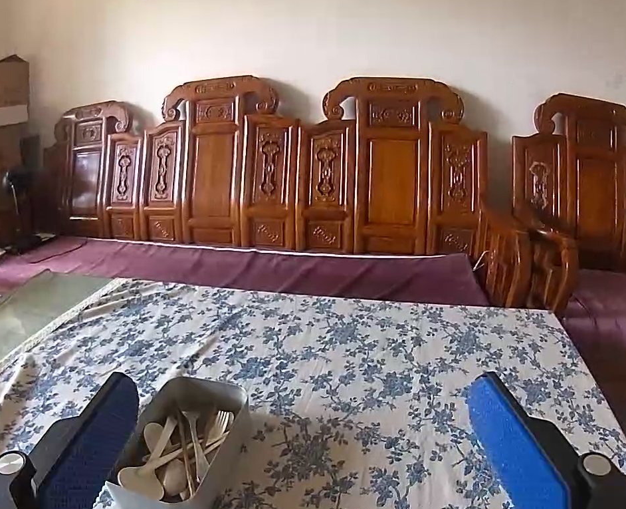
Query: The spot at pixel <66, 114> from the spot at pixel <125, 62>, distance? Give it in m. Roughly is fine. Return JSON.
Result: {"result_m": 0.4}
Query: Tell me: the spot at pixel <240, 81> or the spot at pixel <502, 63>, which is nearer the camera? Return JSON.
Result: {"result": "spot at pixel <502, 63>"}
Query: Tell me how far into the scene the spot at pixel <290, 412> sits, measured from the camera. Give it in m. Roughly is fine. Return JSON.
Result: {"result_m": 0.5}
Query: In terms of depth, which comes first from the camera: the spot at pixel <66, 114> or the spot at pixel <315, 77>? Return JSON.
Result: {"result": "spot at pixel <315, 77>"}
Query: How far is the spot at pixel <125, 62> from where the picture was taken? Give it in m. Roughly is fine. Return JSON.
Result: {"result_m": 1.6}
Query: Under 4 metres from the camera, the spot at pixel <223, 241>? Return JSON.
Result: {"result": true}
